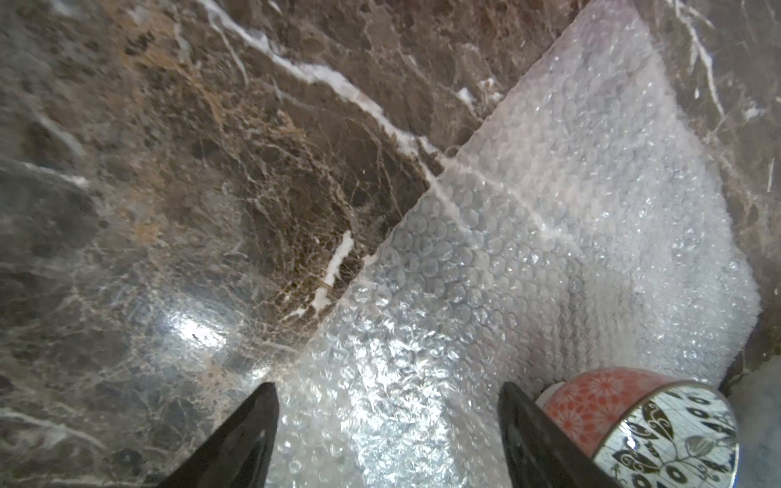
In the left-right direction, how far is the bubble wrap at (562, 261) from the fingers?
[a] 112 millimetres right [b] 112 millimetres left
a
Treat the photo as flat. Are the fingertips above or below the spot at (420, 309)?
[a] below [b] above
a
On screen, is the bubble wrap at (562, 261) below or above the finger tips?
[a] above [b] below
a
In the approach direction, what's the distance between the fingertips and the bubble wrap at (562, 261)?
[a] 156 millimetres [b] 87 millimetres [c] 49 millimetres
b
